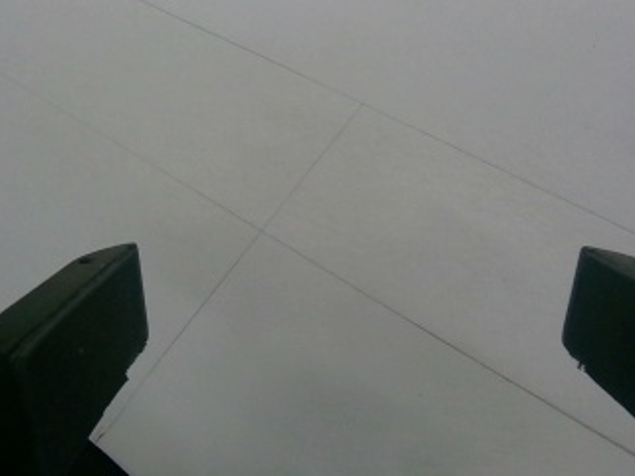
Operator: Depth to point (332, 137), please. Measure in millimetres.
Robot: 224 millimetres
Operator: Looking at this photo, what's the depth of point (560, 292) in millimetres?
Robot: 186 millimetres
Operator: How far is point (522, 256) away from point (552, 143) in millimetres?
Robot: 69 millimetres
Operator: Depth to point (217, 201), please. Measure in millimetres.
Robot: 209 millimetres
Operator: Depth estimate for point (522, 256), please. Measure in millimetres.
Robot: 194 millimetres
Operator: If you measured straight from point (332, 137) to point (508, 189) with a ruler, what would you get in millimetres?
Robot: 91 millimetres
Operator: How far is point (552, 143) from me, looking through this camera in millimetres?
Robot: 221 millimetres
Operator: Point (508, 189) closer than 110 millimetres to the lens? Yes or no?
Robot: no
